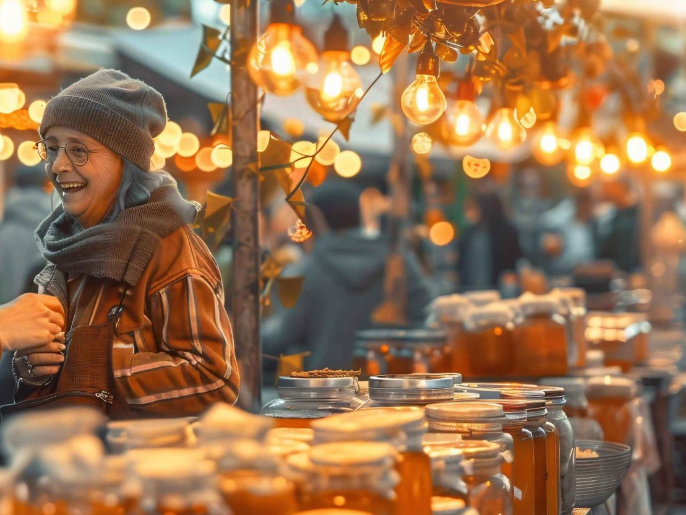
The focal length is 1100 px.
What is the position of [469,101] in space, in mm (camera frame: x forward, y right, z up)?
(3164, 366, 450)

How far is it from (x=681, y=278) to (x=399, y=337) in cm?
799

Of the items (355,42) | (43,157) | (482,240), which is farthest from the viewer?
(482,240)

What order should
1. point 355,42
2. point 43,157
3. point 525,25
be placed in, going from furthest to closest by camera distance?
point 355,42, point 525,25, point 43,157

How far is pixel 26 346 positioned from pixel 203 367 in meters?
0.46

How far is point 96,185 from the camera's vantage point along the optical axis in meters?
2.40

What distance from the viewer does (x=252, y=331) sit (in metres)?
2.97

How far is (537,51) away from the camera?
359 centimetres

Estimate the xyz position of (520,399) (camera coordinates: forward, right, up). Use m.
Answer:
(2.17, 0.35, -0.28)

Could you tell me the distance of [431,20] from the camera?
8.48 ft

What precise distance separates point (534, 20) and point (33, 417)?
2.70 m

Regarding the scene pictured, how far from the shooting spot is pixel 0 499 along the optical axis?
1189 mm

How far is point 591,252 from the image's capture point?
1143 centimetres

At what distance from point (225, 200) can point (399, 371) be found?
109 centimetres

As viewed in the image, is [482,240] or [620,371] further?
[482,240]

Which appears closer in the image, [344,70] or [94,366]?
[94,366]

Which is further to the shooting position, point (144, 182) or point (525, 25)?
point (525, 25)

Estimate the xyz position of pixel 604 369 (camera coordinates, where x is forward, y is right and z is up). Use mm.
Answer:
(4083, 971, -417)

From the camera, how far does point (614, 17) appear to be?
229 inches

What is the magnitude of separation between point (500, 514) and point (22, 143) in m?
5.46

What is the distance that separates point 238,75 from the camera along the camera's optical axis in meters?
2.95

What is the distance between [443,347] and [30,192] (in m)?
3.30

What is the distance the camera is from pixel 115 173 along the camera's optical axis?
242 cm
